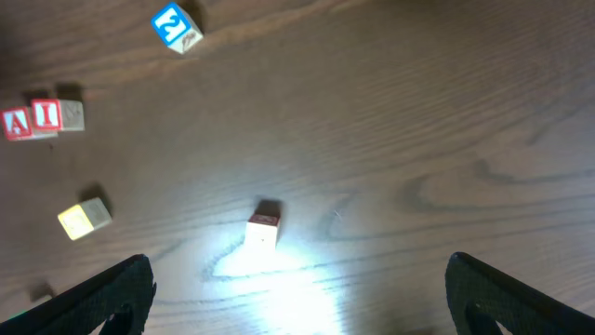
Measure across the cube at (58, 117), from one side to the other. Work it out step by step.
True size ≈ 3.0 cm
Edge pixels: (58, 100), (58, 130)
Size in pixels = 130 − 100 = 30 px
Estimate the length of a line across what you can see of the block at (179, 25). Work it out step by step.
True size ≈ 3.3 cm
Edge pixels: (162, 40), (190, 17)
Size in pixels = √((190 − 162)² + (40 − 17)²) = 36 px
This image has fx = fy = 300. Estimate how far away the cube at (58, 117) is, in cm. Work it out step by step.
Distance from the camera = focal length × true size ÷ size in pixels = 300 × 3.0 ÷ 30 = 30.0 cm
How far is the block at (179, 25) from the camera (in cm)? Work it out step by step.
Distance from the camera = focal length × true size ÷ size in pixels = 300 × 3.3 ÷ 36 = 27.5 cm
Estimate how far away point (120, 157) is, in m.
0.329
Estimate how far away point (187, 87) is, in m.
0.312
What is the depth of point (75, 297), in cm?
6.7
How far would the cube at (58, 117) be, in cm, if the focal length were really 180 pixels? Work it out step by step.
Distance from the camera = focal length × true size ÷ size in pixels = 180 × 3.0 ÷ 30 = 18.0 cm
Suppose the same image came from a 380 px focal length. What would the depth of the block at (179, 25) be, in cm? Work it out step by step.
Distance from the camera = focal length × true size ÷ size in pixels = 380 × 3.3 ÷ 36 = 34.8 cm
